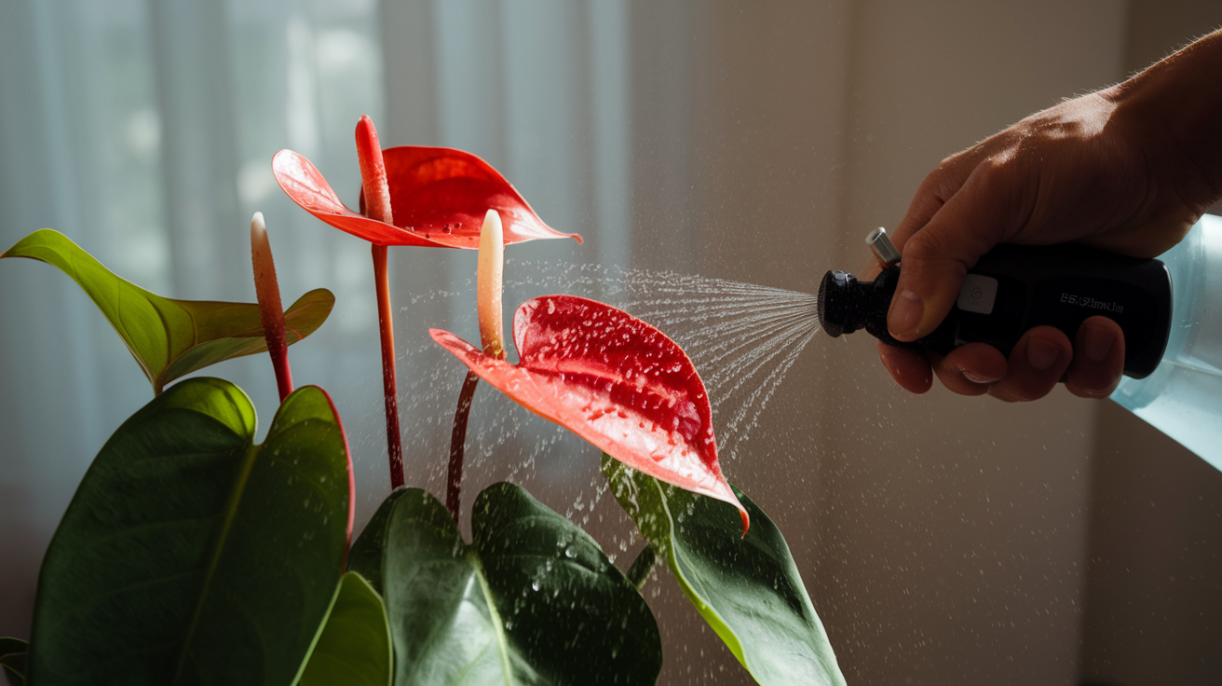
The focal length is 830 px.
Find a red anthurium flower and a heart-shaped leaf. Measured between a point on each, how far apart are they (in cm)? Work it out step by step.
Red anthurium flower: pixel (610, 388), depth ≈ 30.2 cm
Heart-shaped leaf: pixel (198, 544), depth ≈ 29.3 cm
Offset in the image plane ≈ 15.6 cm
Depth offset = 30.2 - 29.3 = 0.9 cm
Distance = √(offset in the image plane² + depth offset²) = √(15.6² + 0.9²) = 15.6 cm
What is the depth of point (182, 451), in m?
0.315
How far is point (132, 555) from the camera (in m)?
0.286
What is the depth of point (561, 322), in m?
0.349
